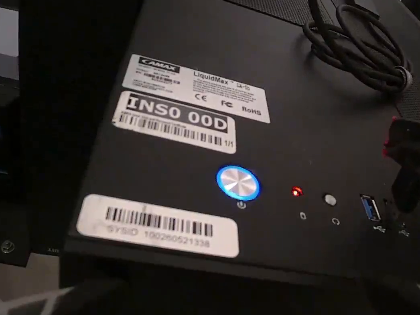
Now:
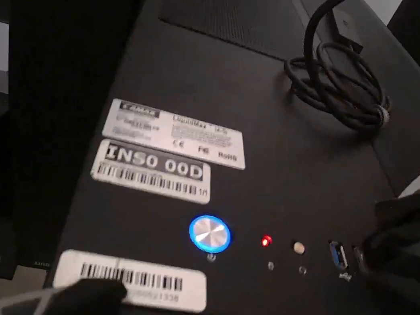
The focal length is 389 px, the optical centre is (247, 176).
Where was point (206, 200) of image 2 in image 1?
[232, 150]
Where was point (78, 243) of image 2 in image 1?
[101, 188]
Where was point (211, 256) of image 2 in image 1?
[241, 203]
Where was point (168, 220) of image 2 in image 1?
[194, 168]
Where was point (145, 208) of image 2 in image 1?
[169, 157]
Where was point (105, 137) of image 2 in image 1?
[126, 88]
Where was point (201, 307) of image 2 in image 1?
[233, 253]
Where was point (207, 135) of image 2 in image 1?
[230, 91]
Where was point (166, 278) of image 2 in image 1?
[196, 224]
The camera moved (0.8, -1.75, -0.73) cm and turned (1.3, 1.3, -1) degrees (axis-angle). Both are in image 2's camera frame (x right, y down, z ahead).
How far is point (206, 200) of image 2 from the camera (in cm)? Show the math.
Match in image 1: (232, 150)
Lens distortion: small
Corrected for the turn = (232, 150) rotated by (-1.3, -1.3, 1) degrees = (224, 158)
Parallax in y = 158 - 200 = -42 px
Pixels from centre = 158 - 176 = -18 px
Depth = (focal length * move down - pixels from centre * move ahead) / parallax = (389 * (-1.75) - (-18) * (-0.73)) / (-42) = (-680.75 - 13.14) / (-42) = -693.89 / (-42) = 16.5 cm
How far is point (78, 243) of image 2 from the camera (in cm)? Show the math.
Match in image 1: (101, 188)
Lens distortion: small
Corrected for the turn = (101, 188) rotated by (-1.3, -1.3, 1) degrees = (90, 194)
Parallax in y = 194 - 243 = -49 px
Pixels from centre = 194 - 176 = 18 px
Depth = (focal length * move down - pixels from centre * move ahead) / parallax = (389 * (-1.75) - 18 * (-0.73)) / (-49) = (-680.75 - (-13.14)) / (-49) = -667.61 / (-49) = 13.6 cm
